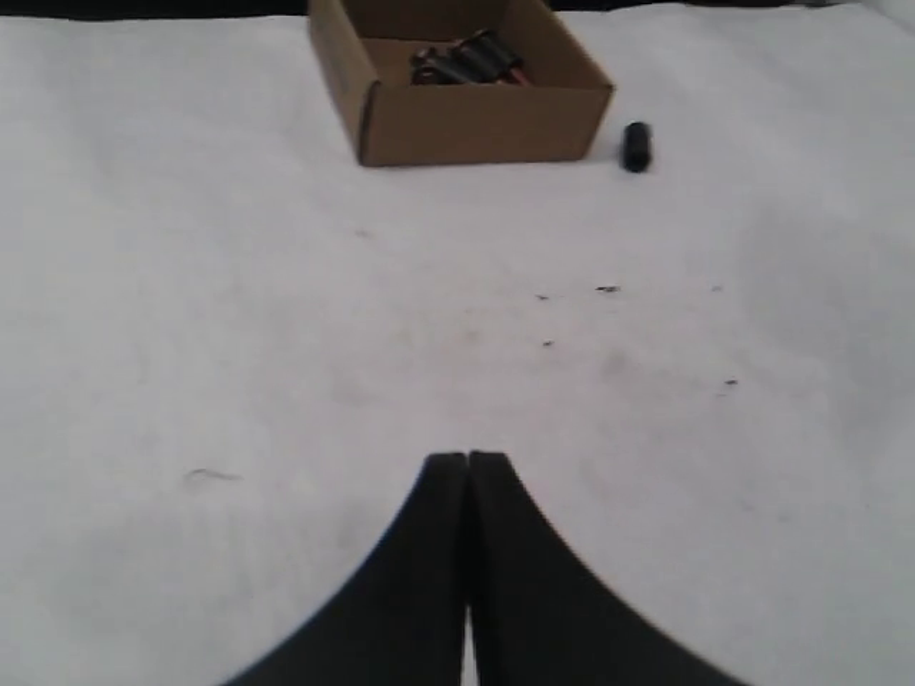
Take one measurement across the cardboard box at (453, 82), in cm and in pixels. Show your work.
Actual span ≈ 16.9 cm
Edges: (328, 82), (611, 82)
Span in pixels = 611 − 328 = 283 px
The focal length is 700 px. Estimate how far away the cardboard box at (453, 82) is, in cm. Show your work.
Depth = focal length × actual span ÷ span in pixels = 700 × 16.9 ÷ 283 = 41.8 cm
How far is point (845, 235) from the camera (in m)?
0.458
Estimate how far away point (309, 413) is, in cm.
27.7
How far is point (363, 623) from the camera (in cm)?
7.0
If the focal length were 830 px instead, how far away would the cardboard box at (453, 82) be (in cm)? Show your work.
Depth = focal length × actual span ÷ span in pixels = 830 × 16.9 ÷ 283 = 49.6 cm
